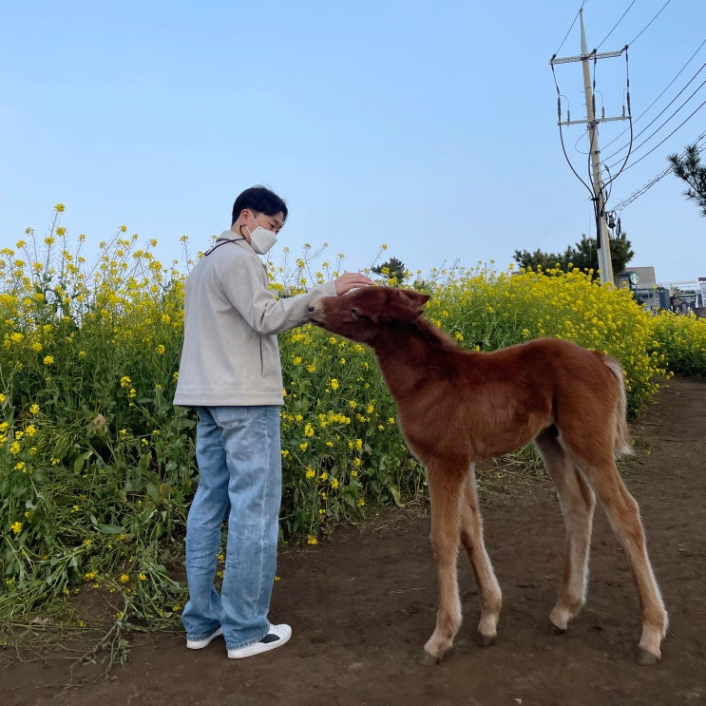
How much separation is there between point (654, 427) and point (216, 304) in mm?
7476

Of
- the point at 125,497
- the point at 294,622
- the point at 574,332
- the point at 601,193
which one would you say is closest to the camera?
the point at 294,622

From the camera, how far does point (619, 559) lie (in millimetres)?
4398

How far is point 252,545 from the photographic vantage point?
318cm

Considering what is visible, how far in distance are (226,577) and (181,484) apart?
57.1 inches

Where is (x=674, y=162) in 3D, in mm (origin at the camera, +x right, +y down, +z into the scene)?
(7854, -4671, 16047)

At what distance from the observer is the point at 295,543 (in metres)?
4.86

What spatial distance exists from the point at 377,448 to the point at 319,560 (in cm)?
114

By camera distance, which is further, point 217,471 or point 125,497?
point 125,497

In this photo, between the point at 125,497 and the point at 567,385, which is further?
the point at 125,497

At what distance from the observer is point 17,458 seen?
4.03 m

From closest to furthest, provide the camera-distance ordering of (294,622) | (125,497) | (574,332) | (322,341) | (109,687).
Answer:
(109,687) < (294,622) < (125,497) < (322,341) < (574,332)

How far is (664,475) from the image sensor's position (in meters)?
6.64

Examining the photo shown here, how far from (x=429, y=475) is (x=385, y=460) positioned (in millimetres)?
2161

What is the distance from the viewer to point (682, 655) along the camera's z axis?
10.1 ft

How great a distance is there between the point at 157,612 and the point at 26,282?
2809mm

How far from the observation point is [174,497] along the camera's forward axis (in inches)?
176

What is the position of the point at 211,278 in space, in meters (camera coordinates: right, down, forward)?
(-0.70, -0.36, 3.23)

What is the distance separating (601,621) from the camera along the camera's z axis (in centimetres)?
349

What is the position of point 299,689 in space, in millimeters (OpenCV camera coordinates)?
(-237, 1498, 2922)

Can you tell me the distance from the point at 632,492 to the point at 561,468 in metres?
2.94

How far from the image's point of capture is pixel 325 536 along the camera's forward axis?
16.3 ft

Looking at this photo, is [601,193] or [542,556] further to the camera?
[601,193]
